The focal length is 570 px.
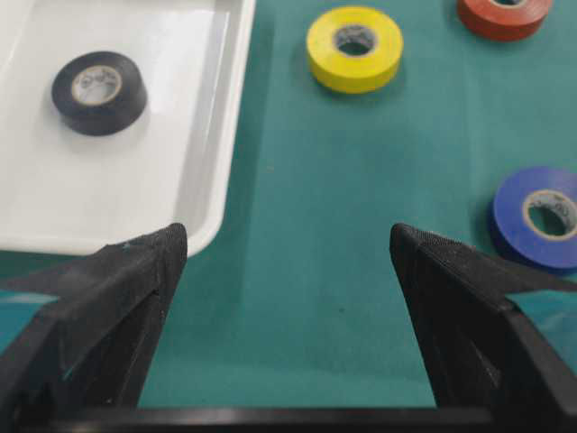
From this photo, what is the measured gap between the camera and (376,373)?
349 millimetres

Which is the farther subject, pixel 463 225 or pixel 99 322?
pixel 463 225

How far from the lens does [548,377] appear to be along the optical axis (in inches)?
3.48

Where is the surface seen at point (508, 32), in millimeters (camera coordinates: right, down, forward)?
(185, -144, 460)

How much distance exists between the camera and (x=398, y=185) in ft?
1.342

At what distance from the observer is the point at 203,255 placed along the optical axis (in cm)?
38.7

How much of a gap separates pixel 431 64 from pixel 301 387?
274 mm

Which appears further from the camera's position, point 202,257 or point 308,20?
point 308,20

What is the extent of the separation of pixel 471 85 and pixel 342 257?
18.1 cm

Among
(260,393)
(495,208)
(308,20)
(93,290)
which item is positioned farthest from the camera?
(308,20)

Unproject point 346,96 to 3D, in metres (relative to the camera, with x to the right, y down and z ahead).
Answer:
(0.052, -0.090, 0.448)

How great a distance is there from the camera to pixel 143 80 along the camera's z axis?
45.7 cm

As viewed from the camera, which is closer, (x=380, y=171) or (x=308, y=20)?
(x=380, y=171)

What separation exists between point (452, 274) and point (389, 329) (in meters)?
0.253

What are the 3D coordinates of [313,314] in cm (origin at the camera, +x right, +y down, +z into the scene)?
(2.2, 6.5, 36.7)

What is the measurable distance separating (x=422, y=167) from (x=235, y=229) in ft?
0.467

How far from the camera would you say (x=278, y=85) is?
0.454 meters

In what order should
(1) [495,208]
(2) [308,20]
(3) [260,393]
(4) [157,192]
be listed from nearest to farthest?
(3) [260,393], (1) [495,208], (4) [157,192], (2) [308,20]

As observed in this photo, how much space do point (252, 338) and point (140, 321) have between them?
0.230m

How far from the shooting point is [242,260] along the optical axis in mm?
385

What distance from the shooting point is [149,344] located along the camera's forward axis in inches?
5.41

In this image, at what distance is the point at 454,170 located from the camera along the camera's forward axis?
414 mm

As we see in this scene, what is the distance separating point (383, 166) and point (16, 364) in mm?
353
